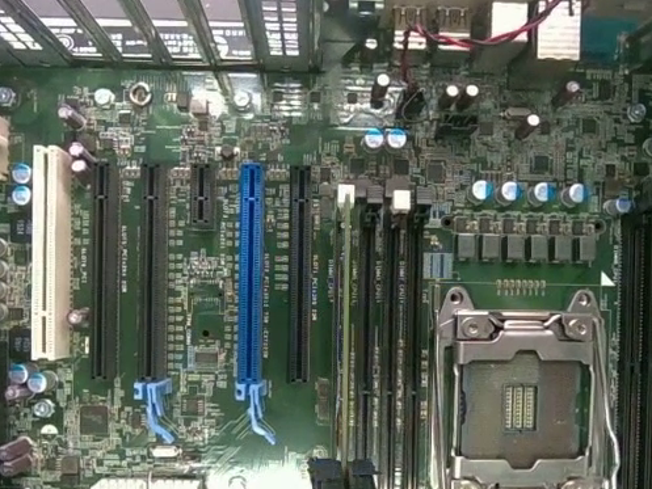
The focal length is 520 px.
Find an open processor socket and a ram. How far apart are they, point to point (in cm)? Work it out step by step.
Open processor socket: pixel (521, 395), depth ≈ 22.1 cm
Ram: pixel (345, 336), depth ≈ 21.7 cm
Difference across the image ≈ 8.0 cm
Depth difference = 22.1 - 21.7 = 0.4 cm
Straight-line distance = sqrt(difference across the image^2 + depth difference^2) = sqrt(8.0^2 + 0.4^2) = 8.0 cm
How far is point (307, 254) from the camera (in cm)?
21.9
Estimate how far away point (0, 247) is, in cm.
21.3
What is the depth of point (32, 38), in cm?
19.6
